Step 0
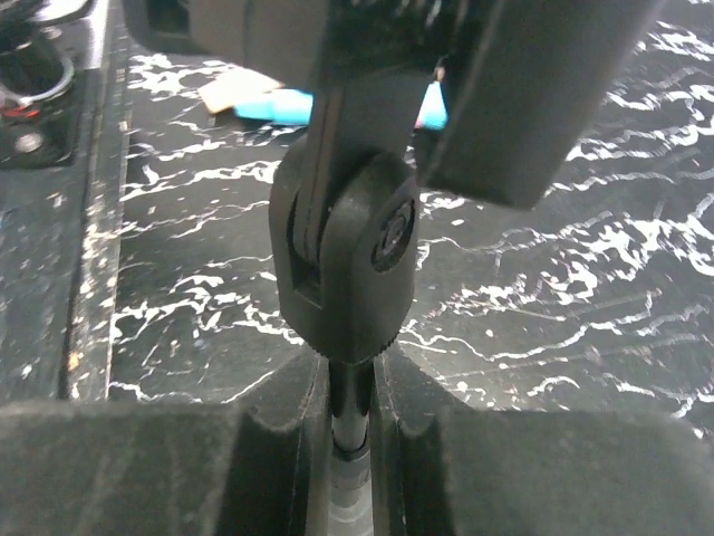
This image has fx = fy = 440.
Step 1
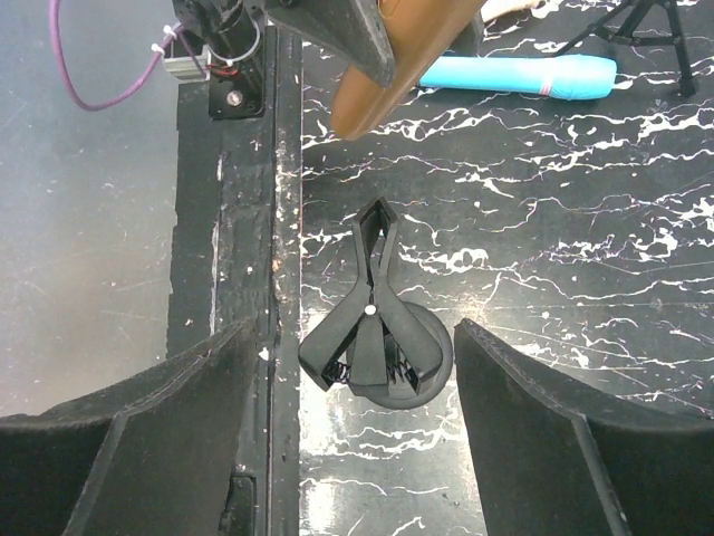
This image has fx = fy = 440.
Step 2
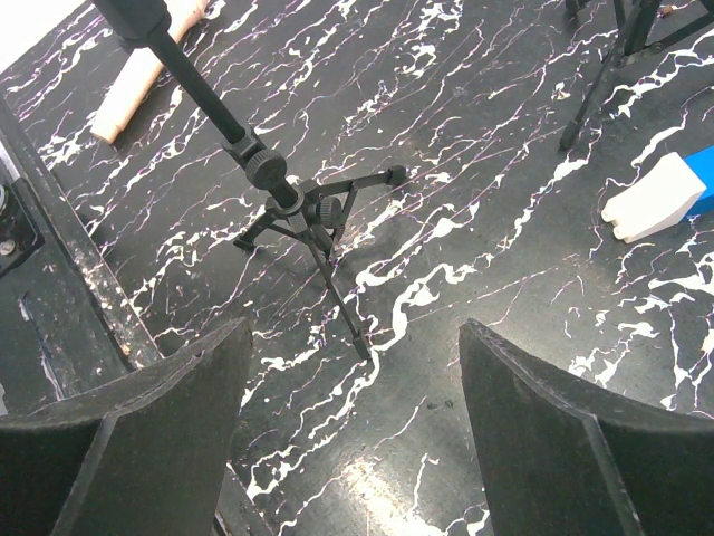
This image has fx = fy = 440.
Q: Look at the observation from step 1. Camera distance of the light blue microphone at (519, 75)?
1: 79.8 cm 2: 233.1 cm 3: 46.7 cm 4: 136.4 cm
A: 3
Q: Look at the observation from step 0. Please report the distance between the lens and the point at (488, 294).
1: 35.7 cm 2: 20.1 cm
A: 1
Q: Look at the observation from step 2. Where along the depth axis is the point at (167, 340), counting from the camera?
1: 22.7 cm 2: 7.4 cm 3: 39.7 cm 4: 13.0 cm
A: 3
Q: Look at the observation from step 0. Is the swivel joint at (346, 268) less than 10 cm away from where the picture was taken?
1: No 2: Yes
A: 2
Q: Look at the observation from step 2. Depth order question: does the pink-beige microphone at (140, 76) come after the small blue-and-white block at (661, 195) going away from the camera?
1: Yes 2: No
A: 1
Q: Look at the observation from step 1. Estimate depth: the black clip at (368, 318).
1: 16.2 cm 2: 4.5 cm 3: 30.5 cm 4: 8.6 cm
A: 1
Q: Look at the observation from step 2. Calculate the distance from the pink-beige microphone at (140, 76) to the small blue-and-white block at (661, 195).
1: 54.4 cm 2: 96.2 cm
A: 1
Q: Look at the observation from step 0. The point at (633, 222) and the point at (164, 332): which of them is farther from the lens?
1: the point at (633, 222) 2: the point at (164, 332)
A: 1
